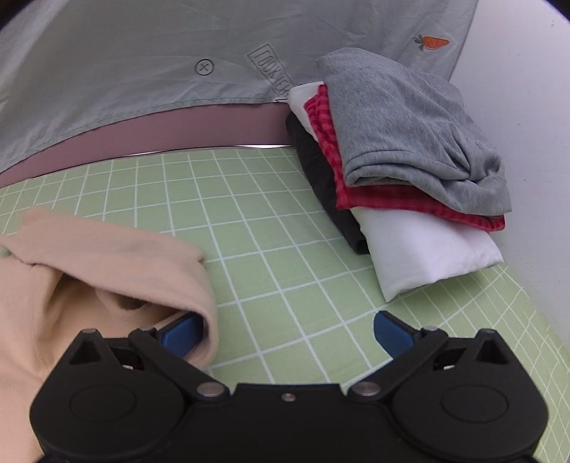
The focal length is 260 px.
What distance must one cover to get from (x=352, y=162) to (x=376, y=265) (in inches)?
4.00

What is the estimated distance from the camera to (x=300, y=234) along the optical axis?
0.924 feet

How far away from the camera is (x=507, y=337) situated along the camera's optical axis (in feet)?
0.775

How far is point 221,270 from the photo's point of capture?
0.730 feet

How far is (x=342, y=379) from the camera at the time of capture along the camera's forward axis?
0.175 m

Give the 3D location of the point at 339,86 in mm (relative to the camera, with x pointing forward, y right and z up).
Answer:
(238, 51, 167)

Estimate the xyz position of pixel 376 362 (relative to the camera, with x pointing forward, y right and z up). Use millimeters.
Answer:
(190, 69, -94)

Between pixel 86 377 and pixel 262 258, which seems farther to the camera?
pixel 262 258

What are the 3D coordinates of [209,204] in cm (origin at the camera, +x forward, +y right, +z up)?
(28.1, -9.0, 4.5)

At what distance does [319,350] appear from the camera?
18.9 centimetres

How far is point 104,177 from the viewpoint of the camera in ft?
0.897

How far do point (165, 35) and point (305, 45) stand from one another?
0.716ft

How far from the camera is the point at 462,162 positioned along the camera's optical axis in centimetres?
21.2

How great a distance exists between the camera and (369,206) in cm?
22.9

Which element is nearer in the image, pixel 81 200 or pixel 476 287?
pixel 81 200

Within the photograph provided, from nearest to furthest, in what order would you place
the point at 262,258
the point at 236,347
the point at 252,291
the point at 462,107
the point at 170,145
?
the point at 236,347 < the point at 252,291 < the point at 262,258 < the point at 462,107 < the point at 170,145

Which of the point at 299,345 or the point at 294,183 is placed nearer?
the point at 299,345

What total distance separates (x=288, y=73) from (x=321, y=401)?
45.0 centimetres

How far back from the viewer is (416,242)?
0.688ft

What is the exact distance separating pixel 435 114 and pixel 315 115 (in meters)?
0.141

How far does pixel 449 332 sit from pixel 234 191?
291 millimetres

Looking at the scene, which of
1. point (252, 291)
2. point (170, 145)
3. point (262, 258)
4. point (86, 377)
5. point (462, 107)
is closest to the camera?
point (86, 377)

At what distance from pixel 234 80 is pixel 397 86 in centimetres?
24.8
